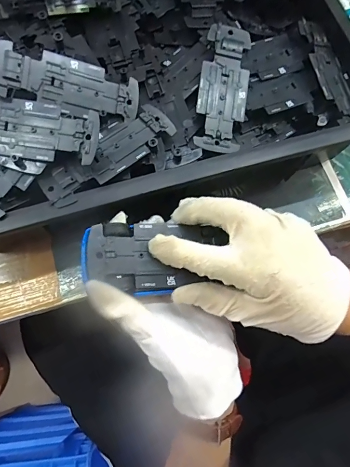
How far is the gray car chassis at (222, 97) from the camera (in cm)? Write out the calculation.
Edges: (228, 25), (217, 152)
Physical size ≈ 12.4 cm
Size in pixels = √((228 - 217)² + (152 - 25)²) = 127 px
Focal length ≈ 330 px
Distance = focal length · physical size / size in pixels = 330 · 12.4 / 127 = 32.2 cm
